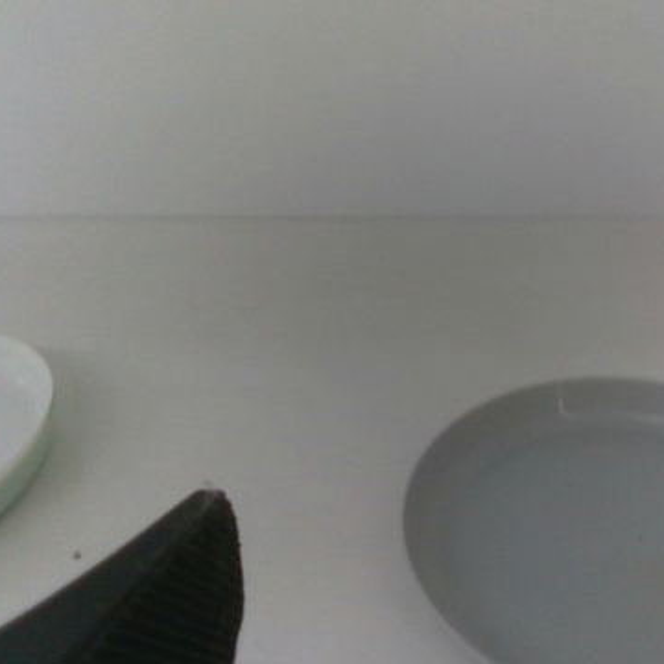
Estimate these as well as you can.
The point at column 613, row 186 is three centimetres above the work surface.
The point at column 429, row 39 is thirteen centimetres above the work surface.
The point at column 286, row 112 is eight centimetres above the work surface.
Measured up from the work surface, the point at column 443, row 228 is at zero centimetres.
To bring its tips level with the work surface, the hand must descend sixteen centimetres.
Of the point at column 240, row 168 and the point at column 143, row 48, the point at column 143, row 48 is higher.
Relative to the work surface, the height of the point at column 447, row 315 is zero centimetres.
